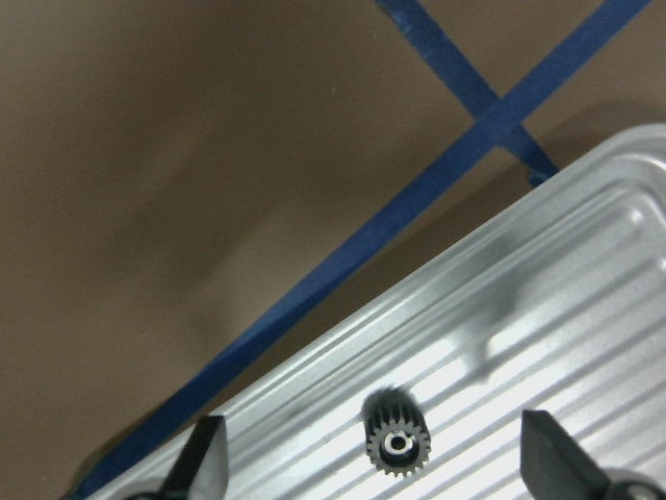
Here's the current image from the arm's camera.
### Looking at the frame, which way is the smaller black gear from the ribbed metal tray at (539, 313), up or down?
down

### Given that the smaller black gear won't move, must the ribbed metal tray at (539, 313) go left or right to reach it?
left

